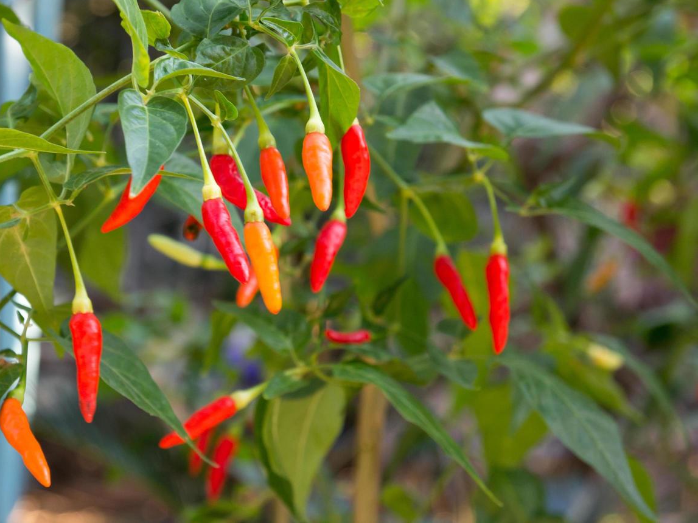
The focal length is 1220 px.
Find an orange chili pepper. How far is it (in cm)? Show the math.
Location: (264, 263)
Endpoints: (254, 222), (277, 313)
Size in the image = sqrt((277 - 254)**2 + (313 - 222)**2) = 94 px
Real size ~ 2.6 cm
Distance = focal length * real size / size in the image = 1220 * 2.6 / 94 = 33.7 cm
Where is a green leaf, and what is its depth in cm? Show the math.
Location: (410, 412)
Endpoints: (345, 363), (498, 501)
Size in the image = sqrt((498 - 345)**2 + (501 - 363)**2) = 206 px
Real size ~ 6.5 cm
Distance = focal length * real size / size in the image = 1220 * 6.5 / 206 = 38.5 cm
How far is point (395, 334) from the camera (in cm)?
46.9
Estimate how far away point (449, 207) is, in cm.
47.7
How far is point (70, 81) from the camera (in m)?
0.330
